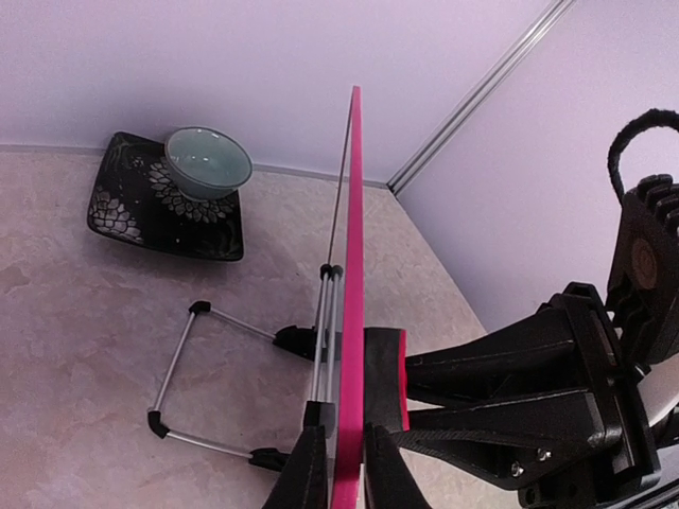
Which is nearest the camera out of pixel column 144, row 176 and pixel column 343, row 72?
Pixel column 144, row 176

If I'm looking through this camera, how far away is pixel column 205, row 257? I need it in centimetres. Round it.
About 41 centimeters

I need to know if pixel column 373, row 115 is closer than 100 centimeters to the camera.
Yes

Camera distance of pixel column 551, row 135? I need it in centimetres. Round it.
About 68 centimeters

